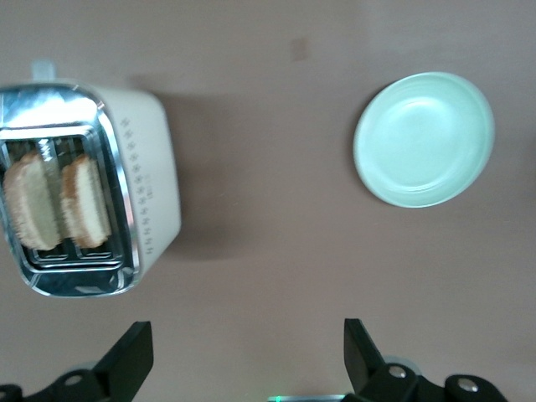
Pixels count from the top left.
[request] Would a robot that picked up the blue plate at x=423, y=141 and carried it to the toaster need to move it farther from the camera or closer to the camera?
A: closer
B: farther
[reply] A: closer
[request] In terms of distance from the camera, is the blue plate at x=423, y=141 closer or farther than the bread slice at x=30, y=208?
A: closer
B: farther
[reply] B: farther
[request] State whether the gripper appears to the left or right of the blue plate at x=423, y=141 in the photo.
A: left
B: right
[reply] A: left
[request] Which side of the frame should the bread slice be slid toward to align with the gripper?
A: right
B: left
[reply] A: right
